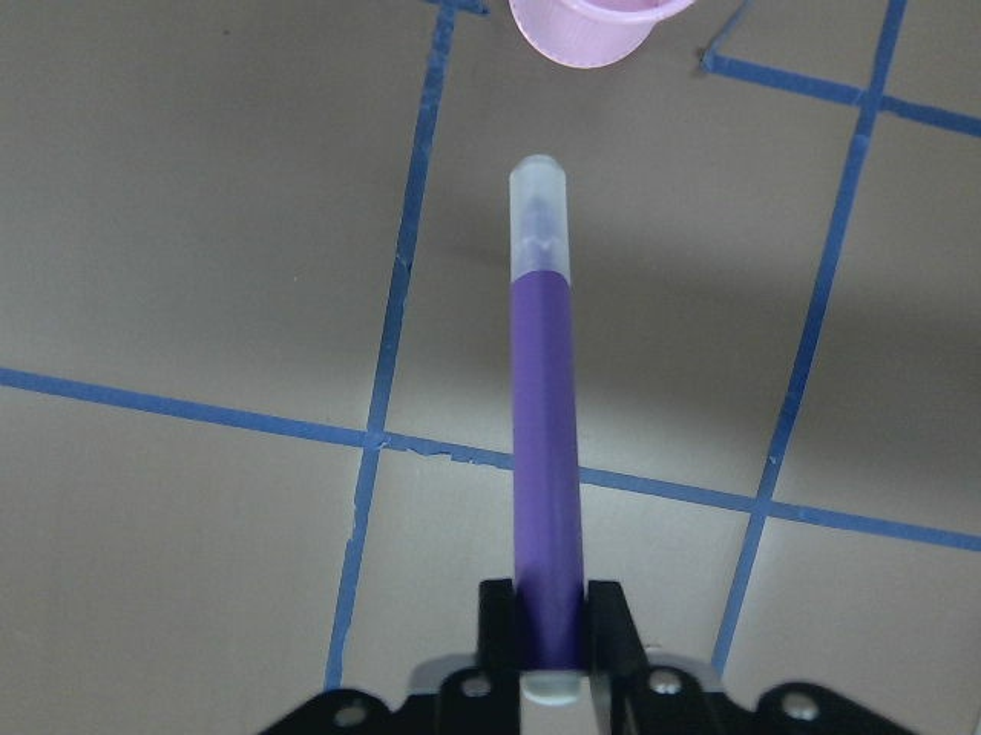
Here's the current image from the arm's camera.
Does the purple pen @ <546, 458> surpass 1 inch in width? No
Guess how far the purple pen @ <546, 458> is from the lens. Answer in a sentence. From where the picture was taken, the purple pen @ <546, 458> is about 17 centimetres away.
